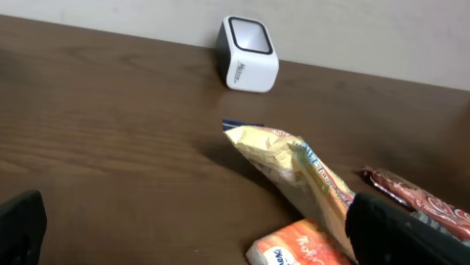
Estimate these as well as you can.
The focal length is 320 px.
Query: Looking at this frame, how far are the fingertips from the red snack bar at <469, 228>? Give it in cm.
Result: Something like 42.6 cm.
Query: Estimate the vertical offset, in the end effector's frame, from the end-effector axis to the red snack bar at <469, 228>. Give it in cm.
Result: Shift 22.0 cm down.
